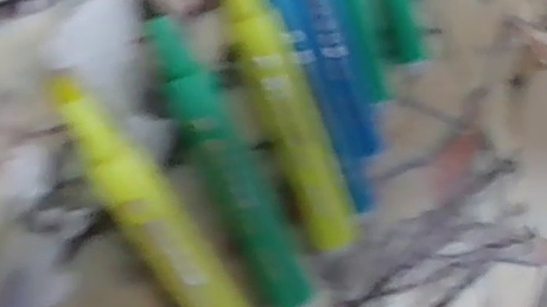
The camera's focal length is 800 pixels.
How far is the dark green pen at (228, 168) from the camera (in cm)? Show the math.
Actual size ≈ 11.5 cm
Edge pixels: (146, 0), (296, 306)
Size in pixels = √((296 - 146)² + (306 - 0)²) = 341 px
Distance from the camera = focal length · actual size / size in pixels = 800 · 11.5 / 341 = 27.0 cm
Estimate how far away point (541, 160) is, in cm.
45.2
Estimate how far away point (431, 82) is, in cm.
38.0
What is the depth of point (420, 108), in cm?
36.9
